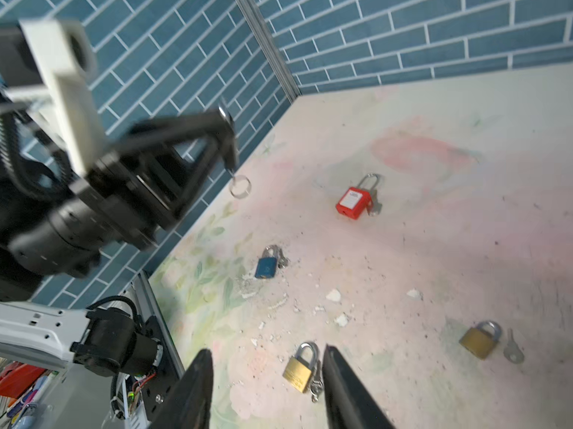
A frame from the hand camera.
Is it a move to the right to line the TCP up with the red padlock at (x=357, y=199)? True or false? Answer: true
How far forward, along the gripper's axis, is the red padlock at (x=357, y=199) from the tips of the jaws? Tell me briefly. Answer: 31.9 centimetres forward.
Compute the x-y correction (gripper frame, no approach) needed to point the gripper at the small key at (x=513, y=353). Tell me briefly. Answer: Move the gripper 23.6 centimetres right and 12.4 centimetres down.
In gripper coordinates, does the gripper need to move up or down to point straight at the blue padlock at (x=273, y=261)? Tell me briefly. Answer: The gripper should go down.
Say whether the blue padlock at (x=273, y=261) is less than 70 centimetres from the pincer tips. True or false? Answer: true
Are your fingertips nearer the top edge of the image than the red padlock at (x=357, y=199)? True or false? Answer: False.
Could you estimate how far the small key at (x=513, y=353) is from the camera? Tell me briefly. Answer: I'd say 23.4 centimetres.
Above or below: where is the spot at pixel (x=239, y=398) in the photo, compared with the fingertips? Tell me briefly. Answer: In the photo, the spot at pixel (x=239, y=398) is below the fingertips.
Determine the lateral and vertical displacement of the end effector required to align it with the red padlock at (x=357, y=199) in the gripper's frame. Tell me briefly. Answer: Shift 16.0 centimetres right and 7.5 centimetres down.
